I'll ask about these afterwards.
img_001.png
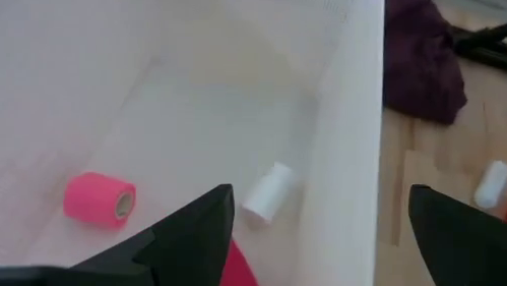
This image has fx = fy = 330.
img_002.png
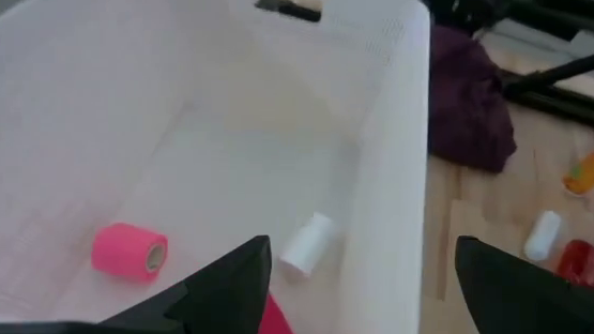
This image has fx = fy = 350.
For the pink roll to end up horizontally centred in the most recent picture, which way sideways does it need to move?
Right
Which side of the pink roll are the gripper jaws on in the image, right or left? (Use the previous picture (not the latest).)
Right
